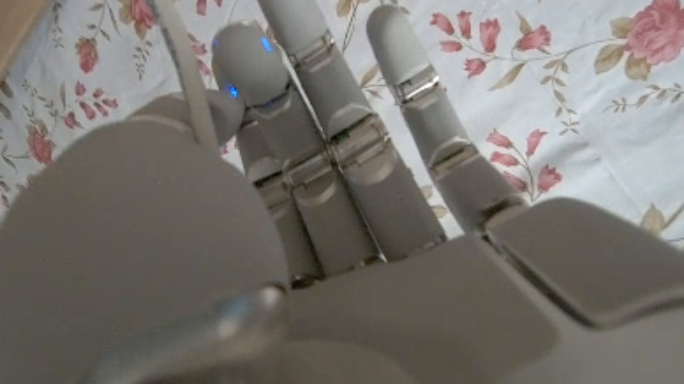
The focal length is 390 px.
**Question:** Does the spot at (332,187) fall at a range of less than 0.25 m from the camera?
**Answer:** yes

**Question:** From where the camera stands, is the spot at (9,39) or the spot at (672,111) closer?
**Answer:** spot at (672,111)

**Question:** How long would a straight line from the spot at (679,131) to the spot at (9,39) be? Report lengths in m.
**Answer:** 0.731

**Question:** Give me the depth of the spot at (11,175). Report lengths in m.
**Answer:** 0.601

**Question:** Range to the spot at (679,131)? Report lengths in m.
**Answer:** 0.365

